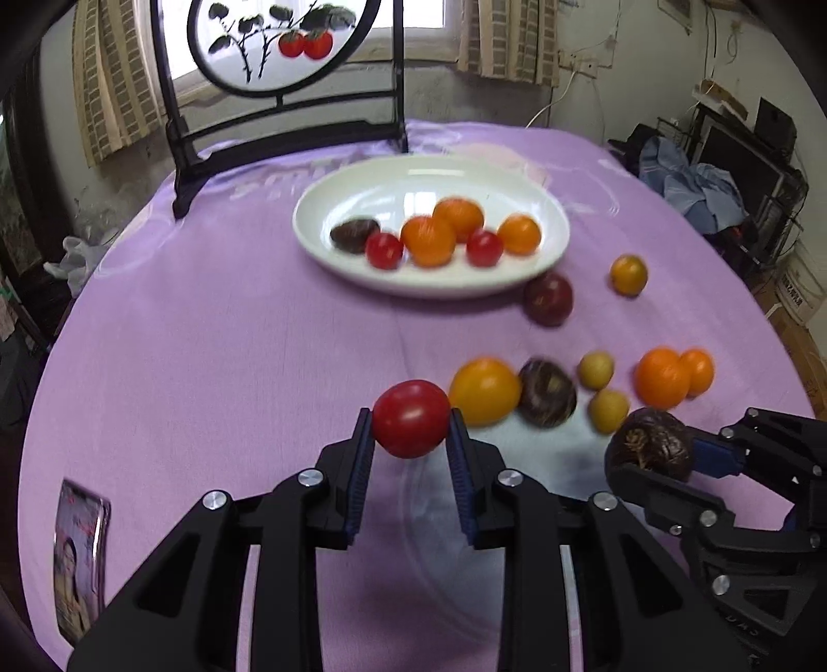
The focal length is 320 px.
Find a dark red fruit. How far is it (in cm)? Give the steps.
Position in the image: (412, 414)
Edges: (411, 380), (411, 458)
Size in the image = 458 - 380 = 78 px
Real size: about 2.9 cm
Depth = focal length * real size / size in the image = 320 * 2.9 / 78 = 11.9 cm
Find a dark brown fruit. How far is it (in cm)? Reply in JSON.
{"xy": [549, 393], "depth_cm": 16.7}
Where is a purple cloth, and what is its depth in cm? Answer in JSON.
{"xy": [211, 357], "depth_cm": 20.1}
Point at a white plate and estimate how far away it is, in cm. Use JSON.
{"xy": [392, 189], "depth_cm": 33.4}
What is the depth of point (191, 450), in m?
0.16
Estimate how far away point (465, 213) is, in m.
0.25
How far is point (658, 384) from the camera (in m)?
0.16
